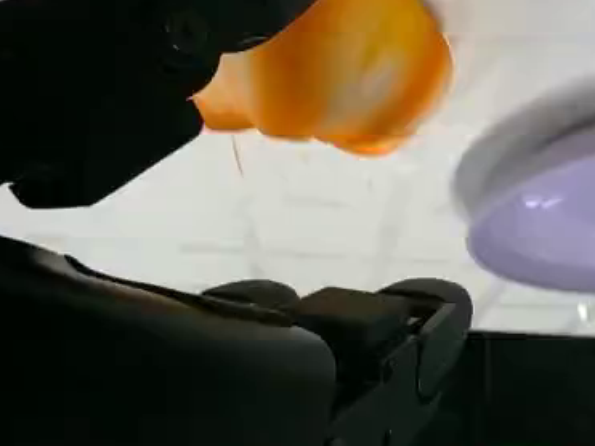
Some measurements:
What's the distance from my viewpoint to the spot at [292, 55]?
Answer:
0.171 m
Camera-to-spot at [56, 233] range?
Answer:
0.428 m
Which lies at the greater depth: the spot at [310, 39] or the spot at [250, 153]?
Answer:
The spot at [250, 153]
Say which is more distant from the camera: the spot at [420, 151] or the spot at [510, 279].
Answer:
The spot at [510, 279]
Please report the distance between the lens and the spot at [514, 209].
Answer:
0.307 m
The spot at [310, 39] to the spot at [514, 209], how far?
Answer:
0.179 m
